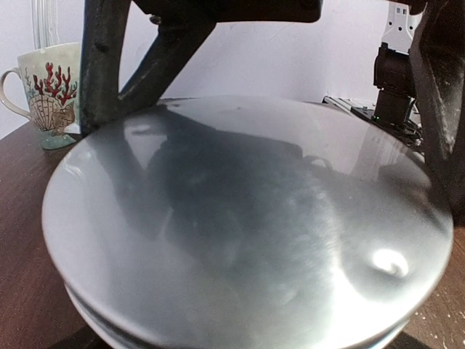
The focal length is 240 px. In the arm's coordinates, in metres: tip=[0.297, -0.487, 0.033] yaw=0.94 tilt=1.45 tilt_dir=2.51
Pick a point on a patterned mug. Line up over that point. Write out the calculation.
Patterned mug: at (47, 70)
Spot straight below the gripper: (240, 332)
Gap right in the image: about -0.240 m
Gap up in the image: about 0.202 m
Image right, in the arm's axes = (cos(yaw), sin(yaw)) = (cos(0.94), sin(0.94)) = (0.590, 0.808)
Image up, in the arm's axes = (-sin(yaw), cos(yaw)) = (-0.808, 0.590)
Move = gap right * image right + gap up * image up = -0.240 * (0.590, 0.808) + 0.202 * (-0.808, 0.590) = (-0.305, -0.075) m
New position = tip + move = (0.297, -0.487) + (-0.305, -0.075) = (-0.008, -0.562) m
Length of the move = sqrt((-0.305)^2 + (-0.075)^2) = 0.314 m
Lined up before moving (within 0.02 m)? 0.314 >= 0.02, so no
